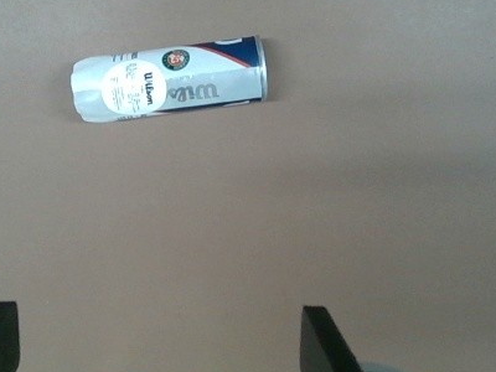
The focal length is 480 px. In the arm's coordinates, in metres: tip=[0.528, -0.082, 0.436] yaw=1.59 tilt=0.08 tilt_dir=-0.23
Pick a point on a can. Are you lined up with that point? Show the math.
Can: at (164, 81)
Spot straight below the gripper: (190, 141)
Gap right in the picture ≈ -0.025 m
Gap up in the picture ≈ 0.076 m
Picture right, in the arm's axes = (cos(yaw), sin(yaw)) = (cos(1.59), sin(1.59)) = (-0.019, 1.000)
Picture up, in the arm's axes = (-sin(yaw), cos(yaw)) = (-1.000, -0.019)
Move = gap right · picture right + gap up · picture up = -0.025 · (-0.019, 1.000) + 0.076 · (-1.000, -0.019) = (-0.076, -0.026) m
Target = tip + move = (0.528, -0.082) + (-0.076, -0.026) = (0.452, -0.108) m
Length of the move = √((-0.076)² + (-0.026)²) = 0.080 m
Lined up (within 0.02 m)? 0.080 ≥ 0.02, so no
